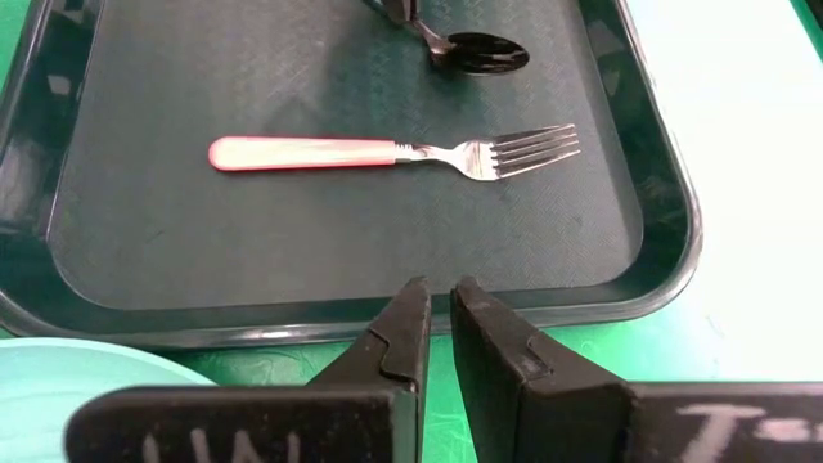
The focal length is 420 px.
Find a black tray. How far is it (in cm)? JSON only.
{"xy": [167, 252], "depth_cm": 20.2}
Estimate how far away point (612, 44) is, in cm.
27.8
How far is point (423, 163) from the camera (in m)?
0.24
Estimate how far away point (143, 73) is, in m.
0.24
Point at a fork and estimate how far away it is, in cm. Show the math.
Location: (495, 158)
Edge pixels: (211, 164), (579, 150)
Span in pixels = sqrt((579 - 211)**2 + (164 - 150)**2) = 368 px
Actual span ~ 21.0 cm
Distance from the camera = focal length * actual span / span in pixels = 420 * 21.0 / 368 = 24.0 cm
